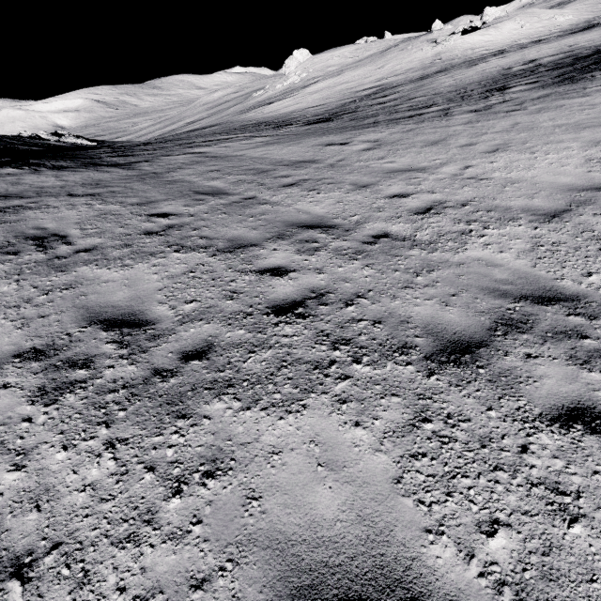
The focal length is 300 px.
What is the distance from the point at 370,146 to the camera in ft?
37.2

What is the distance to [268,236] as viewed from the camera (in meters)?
6.15

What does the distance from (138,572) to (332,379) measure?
2.12m

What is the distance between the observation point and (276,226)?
654cm

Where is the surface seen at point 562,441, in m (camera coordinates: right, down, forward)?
(2.23, 1.21, 2.57)

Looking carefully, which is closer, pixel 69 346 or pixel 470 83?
pixel 69 346

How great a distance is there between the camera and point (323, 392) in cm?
309

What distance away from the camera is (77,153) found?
18.2 meters

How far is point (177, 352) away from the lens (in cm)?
368

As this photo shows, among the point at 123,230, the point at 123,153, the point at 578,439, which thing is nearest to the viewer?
the point at 578,439

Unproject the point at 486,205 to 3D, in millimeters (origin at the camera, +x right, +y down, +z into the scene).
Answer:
(3894, -1991, 6277)

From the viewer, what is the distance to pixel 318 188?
8305 mm

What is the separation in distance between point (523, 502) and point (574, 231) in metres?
4.97

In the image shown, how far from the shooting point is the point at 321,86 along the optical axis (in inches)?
1469

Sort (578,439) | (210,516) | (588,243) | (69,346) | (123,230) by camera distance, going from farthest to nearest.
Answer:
(123,230) → (588,243) → (69,346) → (578,439) → (210,516)

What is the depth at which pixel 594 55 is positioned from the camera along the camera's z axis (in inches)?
595

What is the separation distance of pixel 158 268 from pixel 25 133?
3632 cm

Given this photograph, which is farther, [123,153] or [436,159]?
[123,153]

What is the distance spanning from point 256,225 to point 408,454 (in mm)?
5374

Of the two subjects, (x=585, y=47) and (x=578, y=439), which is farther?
(x=585, y=47)

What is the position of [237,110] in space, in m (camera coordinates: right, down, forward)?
(-9.52, -28.56, 45.12)

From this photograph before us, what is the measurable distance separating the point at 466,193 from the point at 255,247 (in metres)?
4.95

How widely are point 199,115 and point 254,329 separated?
7395cm
